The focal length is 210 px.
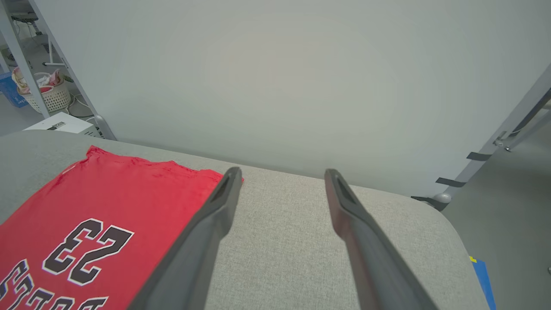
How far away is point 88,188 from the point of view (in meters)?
0.37

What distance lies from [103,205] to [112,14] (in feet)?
1.51

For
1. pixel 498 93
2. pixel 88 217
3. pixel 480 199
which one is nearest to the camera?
pixel 88 217

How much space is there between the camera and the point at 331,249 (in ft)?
1.01

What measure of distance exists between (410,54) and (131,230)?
545 millimetres

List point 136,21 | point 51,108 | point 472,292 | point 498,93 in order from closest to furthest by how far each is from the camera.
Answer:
point 472,292, point 498,93, point 136,21, point 51,108

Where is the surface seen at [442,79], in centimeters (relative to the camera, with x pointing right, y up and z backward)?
(31.0, 13.7, -38.3)

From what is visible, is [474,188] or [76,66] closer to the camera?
[76,66]

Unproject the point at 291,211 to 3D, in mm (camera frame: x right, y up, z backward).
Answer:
(28, -97, -356)

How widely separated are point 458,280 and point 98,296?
47.4cm

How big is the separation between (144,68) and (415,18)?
0.63 meters

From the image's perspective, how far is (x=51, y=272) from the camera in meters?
0.26

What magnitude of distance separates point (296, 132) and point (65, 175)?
1.621ft

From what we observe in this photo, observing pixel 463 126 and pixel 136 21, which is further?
pixel 136 21

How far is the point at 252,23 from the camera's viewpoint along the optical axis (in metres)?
0.42

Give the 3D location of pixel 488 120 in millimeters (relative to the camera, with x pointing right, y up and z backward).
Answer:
(420, 65, -400)

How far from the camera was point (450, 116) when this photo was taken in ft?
1.37

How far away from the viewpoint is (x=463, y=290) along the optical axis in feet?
0.91

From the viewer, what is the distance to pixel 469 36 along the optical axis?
1.085 ft

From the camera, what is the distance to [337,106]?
1.569 feet

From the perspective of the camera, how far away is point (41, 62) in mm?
1821

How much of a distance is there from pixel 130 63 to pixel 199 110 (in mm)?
223

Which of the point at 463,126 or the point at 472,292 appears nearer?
the point at 472,292
